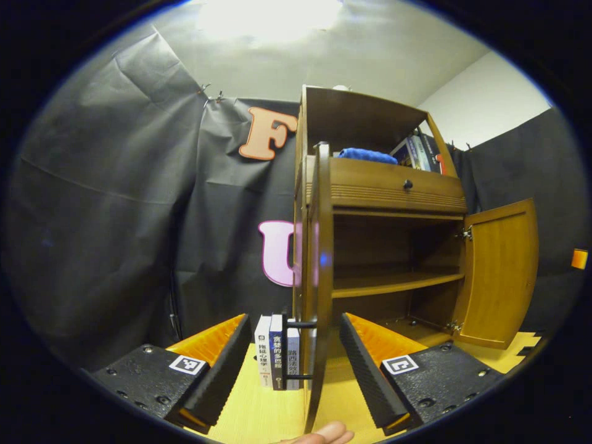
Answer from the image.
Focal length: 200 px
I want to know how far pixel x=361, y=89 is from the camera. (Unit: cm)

About 172.4 cm

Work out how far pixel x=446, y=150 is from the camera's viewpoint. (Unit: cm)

About 54.3 cm

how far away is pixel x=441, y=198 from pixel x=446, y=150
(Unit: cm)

About 28.2 cm

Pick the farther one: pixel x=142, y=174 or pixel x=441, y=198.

Pixel x=441, y=198

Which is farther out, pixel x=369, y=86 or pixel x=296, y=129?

Pixel x=369, y=86

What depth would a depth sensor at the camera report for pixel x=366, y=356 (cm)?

About 8.0 cm

